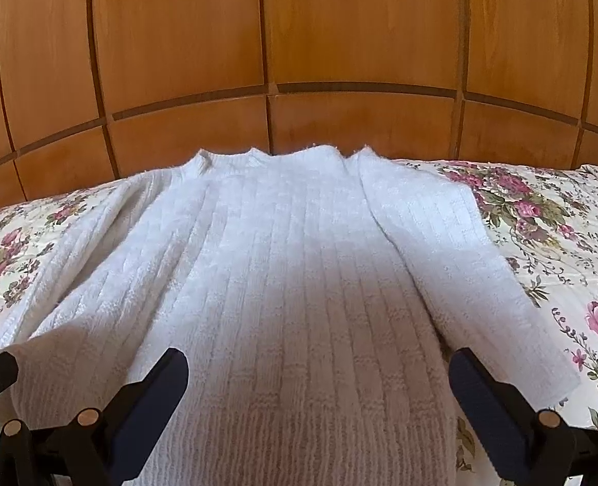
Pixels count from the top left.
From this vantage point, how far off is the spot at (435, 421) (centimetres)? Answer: Roughly 15.8 cm.
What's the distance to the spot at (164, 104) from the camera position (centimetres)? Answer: Roughly 58.3 cm.
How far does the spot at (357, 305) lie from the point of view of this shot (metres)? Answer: Roughly 0.251 m.
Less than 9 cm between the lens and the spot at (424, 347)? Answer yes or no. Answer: No.
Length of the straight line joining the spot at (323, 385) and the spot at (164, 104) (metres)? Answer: Roughly 0.630 m.
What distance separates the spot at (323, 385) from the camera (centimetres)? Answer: Roughly 19.0 cm.
